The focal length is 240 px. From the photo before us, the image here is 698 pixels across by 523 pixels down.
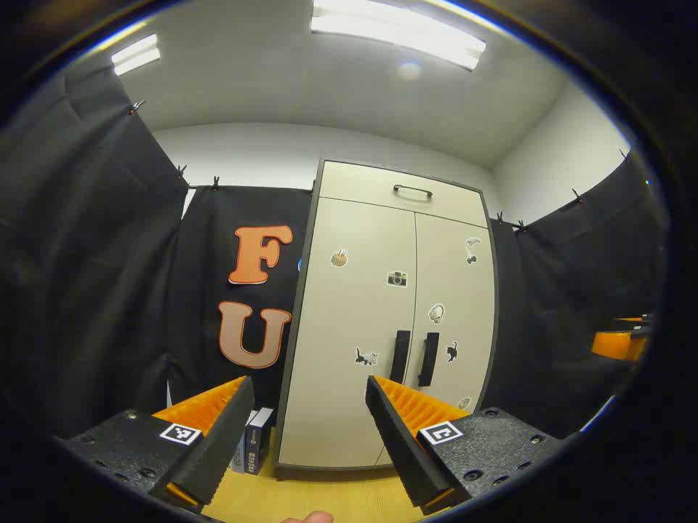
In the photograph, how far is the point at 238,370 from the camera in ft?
2.677

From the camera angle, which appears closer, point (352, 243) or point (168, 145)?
point (352, 243)

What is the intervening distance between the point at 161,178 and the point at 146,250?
37.7 cm

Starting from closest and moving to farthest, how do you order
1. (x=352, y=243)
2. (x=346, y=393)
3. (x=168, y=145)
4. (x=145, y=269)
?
(x=346, y=393), (x=352, y=243), (x=145, y=269), (x=168, y=145)

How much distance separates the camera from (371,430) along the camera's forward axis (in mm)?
391

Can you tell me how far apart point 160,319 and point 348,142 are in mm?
2026

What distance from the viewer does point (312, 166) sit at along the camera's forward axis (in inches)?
65.64

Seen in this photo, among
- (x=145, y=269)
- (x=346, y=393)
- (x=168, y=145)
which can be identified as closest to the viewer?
(x=346, y=393)

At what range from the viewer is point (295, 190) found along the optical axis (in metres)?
1.126

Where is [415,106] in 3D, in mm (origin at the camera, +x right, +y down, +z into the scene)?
(648, -1508, 1530)

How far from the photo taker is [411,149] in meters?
1.938

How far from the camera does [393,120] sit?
1.744 metres

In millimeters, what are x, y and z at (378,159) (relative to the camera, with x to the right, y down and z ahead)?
(283, -994, 1825)

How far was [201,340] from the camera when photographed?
829 millimetres

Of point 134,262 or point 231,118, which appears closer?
point 134,262

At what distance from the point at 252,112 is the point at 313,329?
2232mm

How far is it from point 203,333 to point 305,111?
2.117 m

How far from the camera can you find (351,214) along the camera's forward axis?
552 mm

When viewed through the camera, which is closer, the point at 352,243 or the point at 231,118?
the point at 352,243

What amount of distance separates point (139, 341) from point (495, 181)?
3039 millimetres

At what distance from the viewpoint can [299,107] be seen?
1615mm

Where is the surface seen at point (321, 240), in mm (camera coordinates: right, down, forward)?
(-60, -52, 510)

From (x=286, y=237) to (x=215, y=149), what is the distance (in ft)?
4.478
